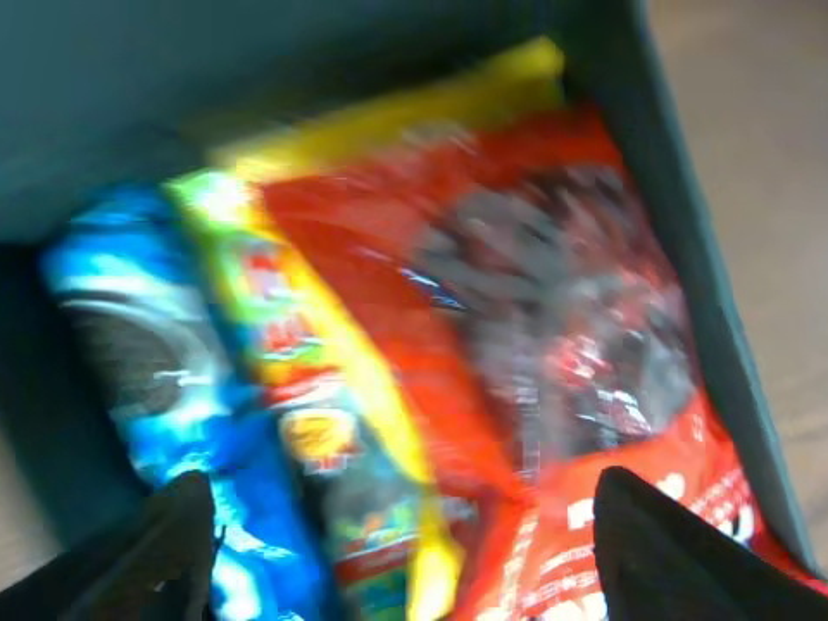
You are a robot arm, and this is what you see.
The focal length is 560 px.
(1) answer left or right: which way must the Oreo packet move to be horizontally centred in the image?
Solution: right
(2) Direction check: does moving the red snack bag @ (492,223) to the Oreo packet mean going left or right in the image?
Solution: left
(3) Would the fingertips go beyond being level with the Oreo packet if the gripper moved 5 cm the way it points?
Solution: no
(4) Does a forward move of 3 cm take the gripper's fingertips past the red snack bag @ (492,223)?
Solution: no
